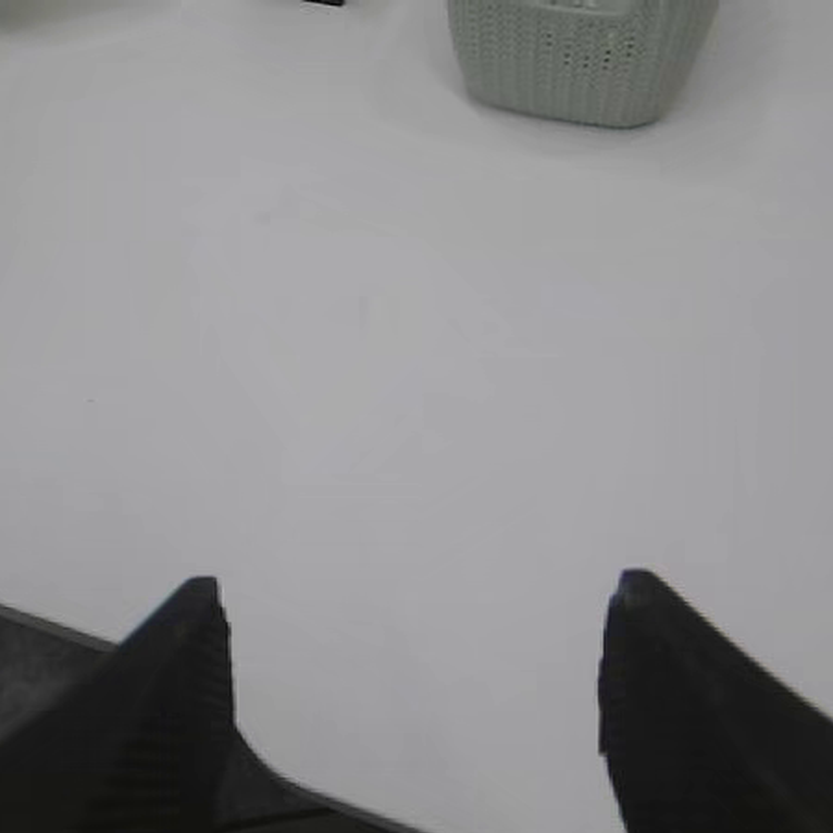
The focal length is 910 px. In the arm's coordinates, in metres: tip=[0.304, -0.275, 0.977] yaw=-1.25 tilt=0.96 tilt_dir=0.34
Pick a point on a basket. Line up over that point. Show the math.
Basket: pixel (576, 52)
Spot straight below the gripper: (420, 809)
Gap right in the picture ≈ 0.089 m
Gap up in the picture ≈ 0.363 m
Picture right, in the arm's axes = (cos(yaw), sin(yaw)) = (cos(-1.25), sin(-1.25)) = (0.315, -0.949)
Picture up, in the arm's axes = (-sin(yaw), cos(yaw)) = (0.949, 0.315)
Move = gap right · picture right + gap up · picture up = 0.089 · (0.315, -0.949) + 0.363 · (0.949, 0.315) = (0.373, 0.030) m
New position = tip + move = (0.304, -0.275) + (0.373, 0.030) = (0.677, -0.245) m
Distance to move = √(0.373² + 0.030²) = 0.374 m
Lined up already (within 0.02 m)? 0.374 ≥ 0.02, so no
